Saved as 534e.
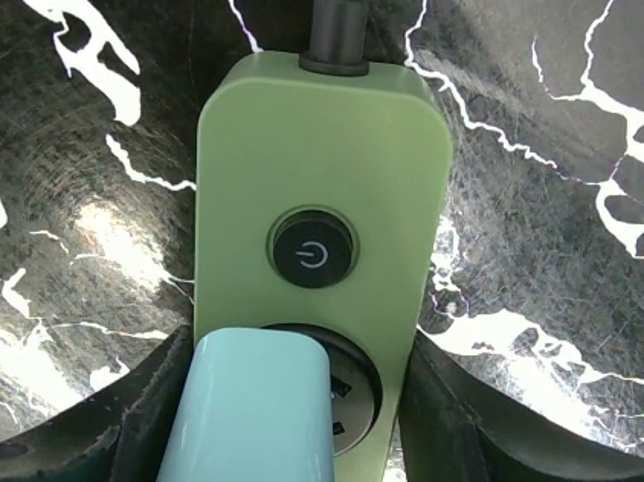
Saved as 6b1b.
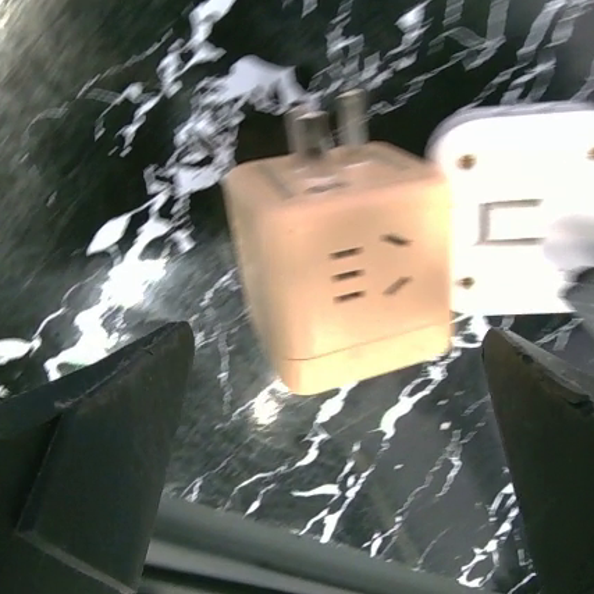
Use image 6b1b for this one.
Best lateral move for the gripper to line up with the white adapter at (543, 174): right.
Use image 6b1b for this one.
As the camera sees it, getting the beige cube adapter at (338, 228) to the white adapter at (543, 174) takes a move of 0.058 m right, 0.017 m up and 0.017 m forward.
